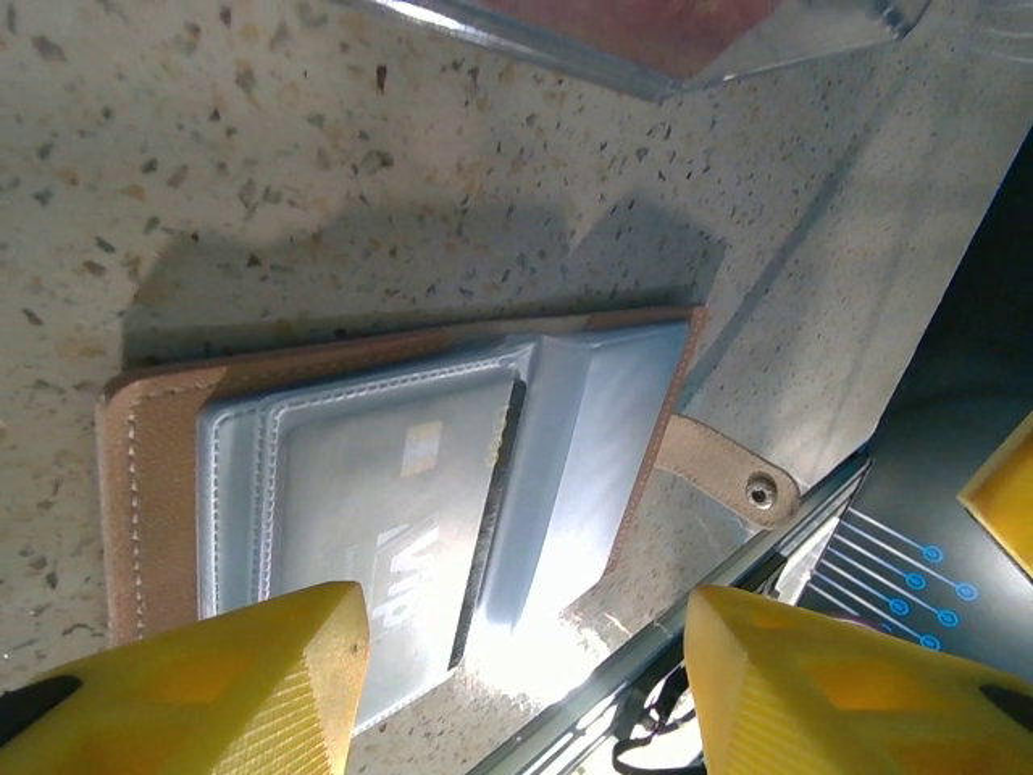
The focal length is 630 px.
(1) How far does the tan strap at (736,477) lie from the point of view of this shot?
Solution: 7.9 in.
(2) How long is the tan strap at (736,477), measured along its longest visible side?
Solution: 1.8 in.
